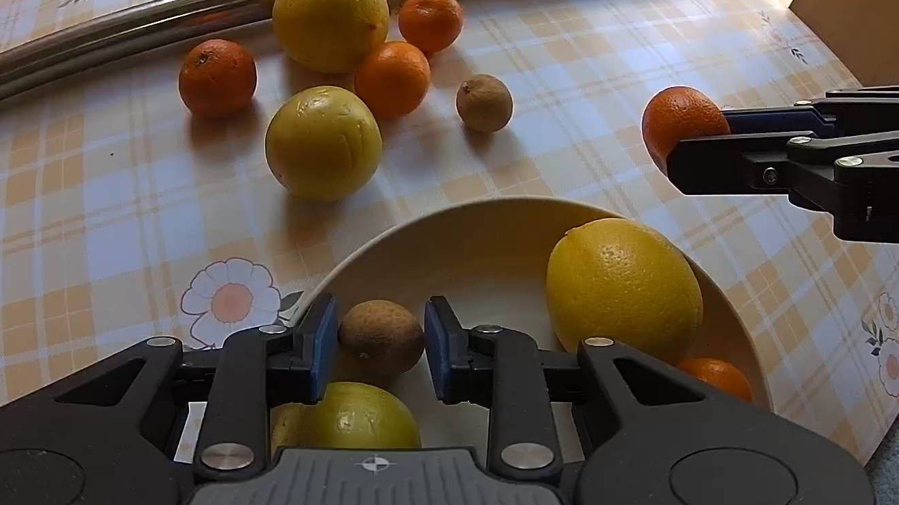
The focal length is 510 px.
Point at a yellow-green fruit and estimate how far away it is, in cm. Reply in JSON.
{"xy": [349, 424], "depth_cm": 12.4}
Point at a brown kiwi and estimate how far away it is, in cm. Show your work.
Location: (380, 336)
Endpoints: (359, 304), (406, 371)
Apparent size = √((406 − 359)² + (371 − 304)²) = 82 px
Actual size ≈ 2.7 cm
Depth = focal length × actual size / apparent size = 510 × 2.7 / 82 = 16.8 cm
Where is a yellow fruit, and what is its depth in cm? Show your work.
Location: (322, 143)
Endpoints: (278, 181), (368, 109)
Apparent size = √((368 − 278)² + (181 − 109)²) = 115 px
Actual size ≈ 4.6 cm
Depth = focal length × actual size / apparent size = 510 × 4.6 / 115 = 20.4 cm
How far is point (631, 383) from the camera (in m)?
0.081
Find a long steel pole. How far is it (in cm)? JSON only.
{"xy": [128, 16], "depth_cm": 25.0}
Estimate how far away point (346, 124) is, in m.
0.195
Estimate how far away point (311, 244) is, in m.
0.209
